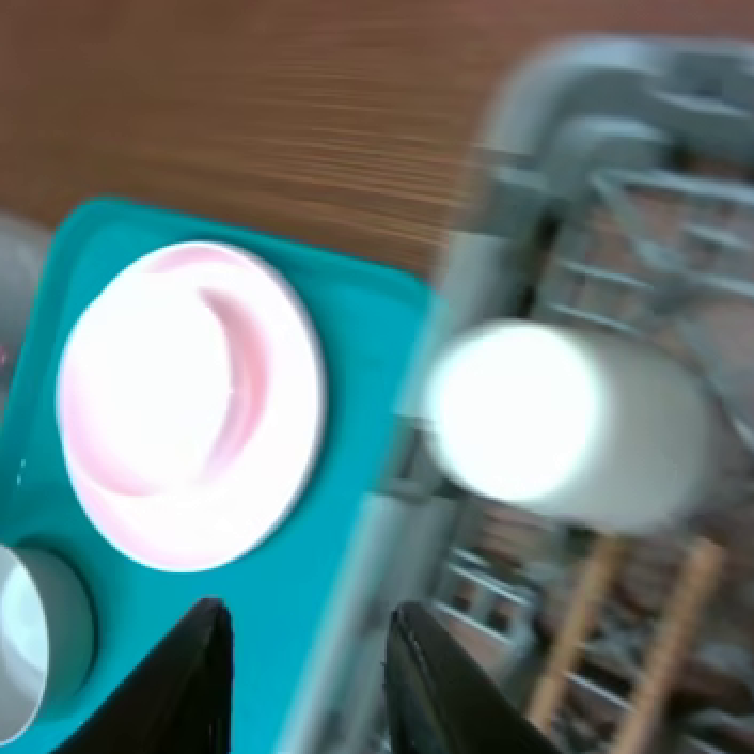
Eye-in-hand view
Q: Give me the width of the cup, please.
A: 0.059 meters
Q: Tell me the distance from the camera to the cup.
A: 0.204 meters
